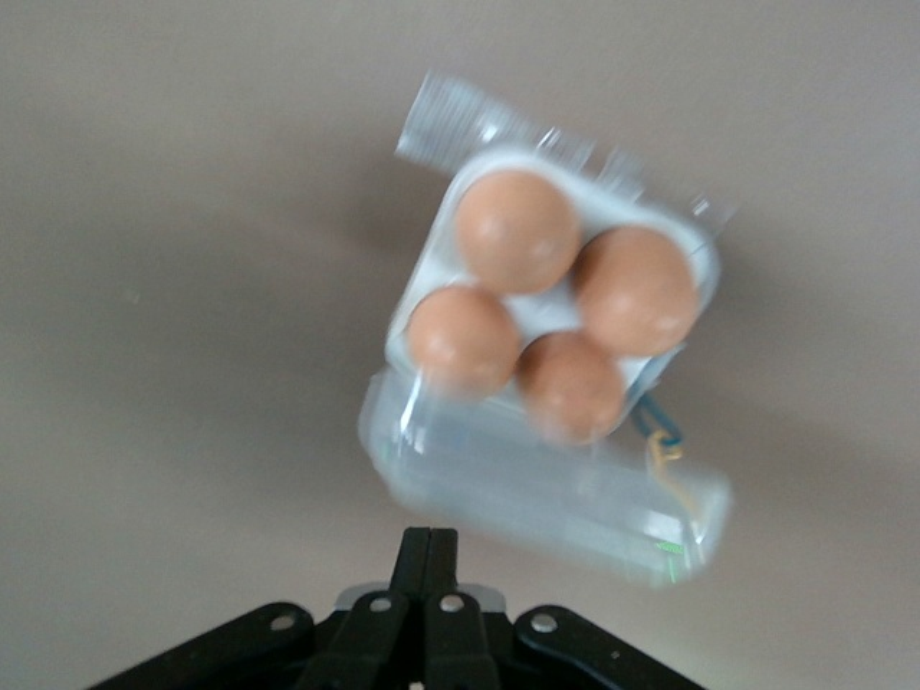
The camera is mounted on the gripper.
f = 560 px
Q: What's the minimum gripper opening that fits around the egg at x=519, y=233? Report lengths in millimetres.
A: 40 millimetres.
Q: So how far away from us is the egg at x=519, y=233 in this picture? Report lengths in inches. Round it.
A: 7 inches.
